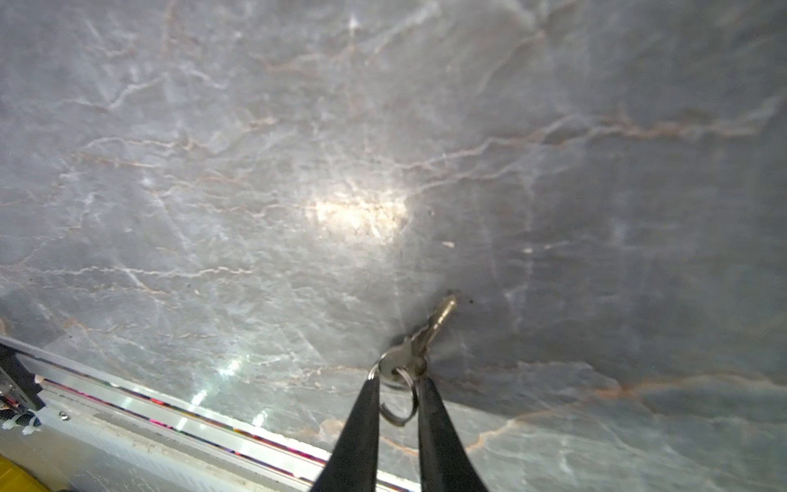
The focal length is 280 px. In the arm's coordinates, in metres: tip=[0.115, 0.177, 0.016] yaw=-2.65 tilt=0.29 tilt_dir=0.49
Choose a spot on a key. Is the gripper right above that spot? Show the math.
Key: pixel (426, 336)
Going straight down, the gripper lands at: (399, 380)
Offset right in the image: about 0.009 m
Offset up in the image: about 0.023 m
Image right, in the arm's axes = (cos(yaw), sin(yaw)) = (cos(-2.65), sin(-2.65)) = (-0.882, -0.472)
Image up, in the arm's axes = (-sin(yaw), cos(yaw)) = (0.472, -0.882)
Move = offset right * image right + offset up * image up = 0.009 * (-0.882, -0.472) + 0.023 * (0.472, -0.882) = (0.003, -0.025) m
Target = tip + move = (0.115, 0.177) + (0.003, -0.025) = (0.118, 0.152) m
Length of the move = sqrt(0.003^2 + (-0.025)^2) = 0.025 m
Lined up (within 0.02 m)? 0.025 >= 0.02, so no
